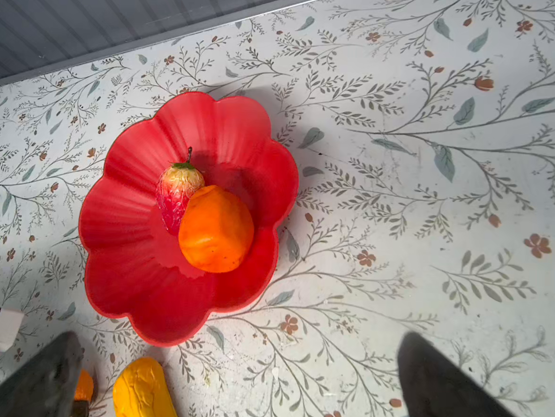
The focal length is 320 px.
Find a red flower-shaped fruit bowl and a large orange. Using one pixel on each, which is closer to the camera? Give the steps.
Red flower-shaped fruit bowl: at (144, 285), depth ~ 34.3 cm
Large orange: at (217, 221), depth ~ 28.7 cm
Comparison: 28.7 < 34.3
Answer: large orange
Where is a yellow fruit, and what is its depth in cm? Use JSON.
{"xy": [144, 409], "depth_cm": 26.9}
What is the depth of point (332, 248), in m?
0.30
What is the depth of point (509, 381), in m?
0.23
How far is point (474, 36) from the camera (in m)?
0.34
